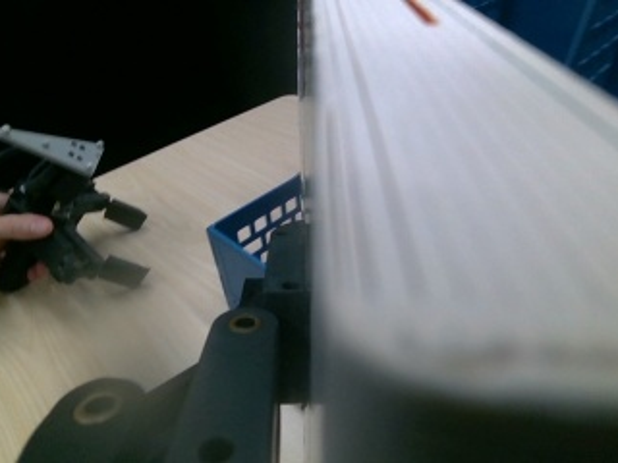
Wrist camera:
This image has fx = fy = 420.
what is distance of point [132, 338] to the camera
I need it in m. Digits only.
0.345
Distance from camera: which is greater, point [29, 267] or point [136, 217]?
point [136, 217]
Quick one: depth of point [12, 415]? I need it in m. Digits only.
0.297
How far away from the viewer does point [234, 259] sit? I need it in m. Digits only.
0.299
